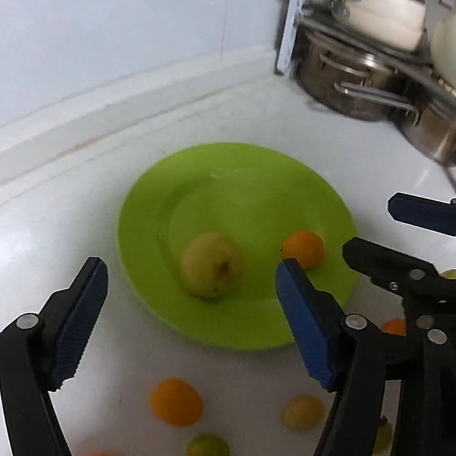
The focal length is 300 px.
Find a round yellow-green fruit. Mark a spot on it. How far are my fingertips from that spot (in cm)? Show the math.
Where the fingertips would meet: at (191, 263), depth ≈ 13.1 cm
Round yellow-green fruit: at (210, 266), depth ≈ 19.7 cm
Forward = object depth - fingertip depth = 19.7 - 13.1 = 6.6 cm
Right of the fingertips ≈ 1.3 cm
Down from the fingertips ≈ 2.0 cm
Total distance = √(forward² + right² + down²) = √(6.6² + 1.3² + 2.0²) = 7.0 cm
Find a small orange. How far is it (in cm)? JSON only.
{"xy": [302, 250], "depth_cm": 22.9}
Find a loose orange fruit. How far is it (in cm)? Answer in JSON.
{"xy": [175, 400], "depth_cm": 15.2}
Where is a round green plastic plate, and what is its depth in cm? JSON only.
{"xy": [234, 165], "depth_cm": 32.0}
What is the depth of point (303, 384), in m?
0.18
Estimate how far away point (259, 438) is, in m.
0.15
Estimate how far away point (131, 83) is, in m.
0.35
